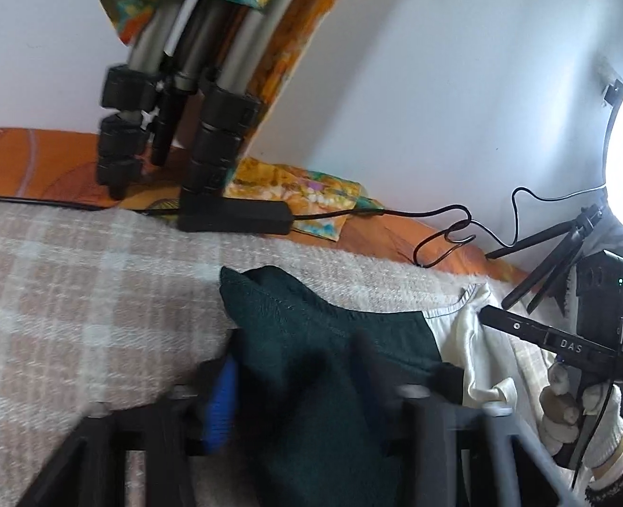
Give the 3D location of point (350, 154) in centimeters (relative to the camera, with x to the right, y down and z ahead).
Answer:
(3.1, -7.8, 22.1)

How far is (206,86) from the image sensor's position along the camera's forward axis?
0.359 ft

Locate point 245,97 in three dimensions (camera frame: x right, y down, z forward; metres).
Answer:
(-0.029, -0.069, 0.115)

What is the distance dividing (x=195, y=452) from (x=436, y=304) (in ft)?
0.66

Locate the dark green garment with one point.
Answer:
[327,373]

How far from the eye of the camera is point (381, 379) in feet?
0.28

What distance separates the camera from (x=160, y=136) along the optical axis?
142 mm

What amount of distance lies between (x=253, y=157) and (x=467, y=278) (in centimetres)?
24.0

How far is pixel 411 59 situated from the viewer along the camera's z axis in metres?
0.16

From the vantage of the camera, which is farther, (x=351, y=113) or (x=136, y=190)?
(x=351, y=113)

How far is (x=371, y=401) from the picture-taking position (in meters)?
0.08

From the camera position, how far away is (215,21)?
8.7cm

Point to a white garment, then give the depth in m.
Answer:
[478, 349], 0.198 m

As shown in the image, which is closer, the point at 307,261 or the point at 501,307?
the point at 307,261

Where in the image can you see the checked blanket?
(43, 288)

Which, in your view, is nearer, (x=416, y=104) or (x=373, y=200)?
(x=416, y=104)

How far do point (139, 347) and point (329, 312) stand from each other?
0.09 meters

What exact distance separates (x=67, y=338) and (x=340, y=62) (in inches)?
8.19

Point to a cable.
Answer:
(398, 214)

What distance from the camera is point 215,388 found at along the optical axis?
3.05 inches

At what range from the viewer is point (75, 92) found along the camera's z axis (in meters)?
0.13
